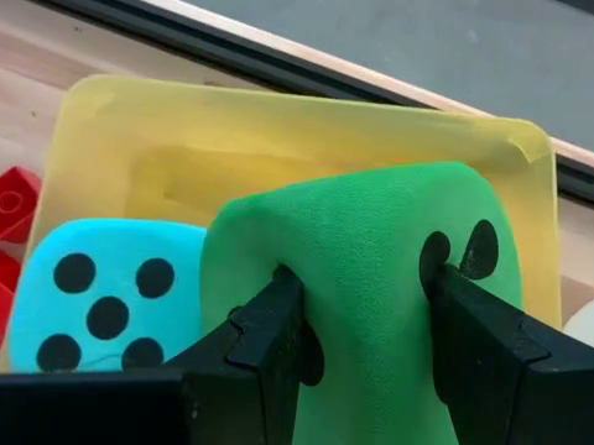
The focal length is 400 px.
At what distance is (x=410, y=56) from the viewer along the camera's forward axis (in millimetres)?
1202

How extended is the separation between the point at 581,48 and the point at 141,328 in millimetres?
1515

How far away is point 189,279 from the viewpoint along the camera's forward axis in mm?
176

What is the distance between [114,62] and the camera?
0.29 metres

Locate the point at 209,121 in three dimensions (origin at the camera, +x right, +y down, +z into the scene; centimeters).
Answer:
(-5.4, -6.3, 25.9)

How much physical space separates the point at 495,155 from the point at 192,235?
0.593 feet

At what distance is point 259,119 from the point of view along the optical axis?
245 millimetres

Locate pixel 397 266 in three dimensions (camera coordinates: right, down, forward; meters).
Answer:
(0.022, 0.010, 0.087)

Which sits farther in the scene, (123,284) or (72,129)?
(72,129)

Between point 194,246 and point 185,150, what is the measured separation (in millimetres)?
114

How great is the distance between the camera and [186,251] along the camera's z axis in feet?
0.59

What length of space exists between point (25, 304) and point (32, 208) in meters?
0.10

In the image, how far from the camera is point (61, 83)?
29.0cm

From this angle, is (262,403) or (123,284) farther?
(123,284)

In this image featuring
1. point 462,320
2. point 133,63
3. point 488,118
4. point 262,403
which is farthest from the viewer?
point 133,63

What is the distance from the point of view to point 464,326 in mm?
79

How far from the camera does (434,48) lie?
120.9cm
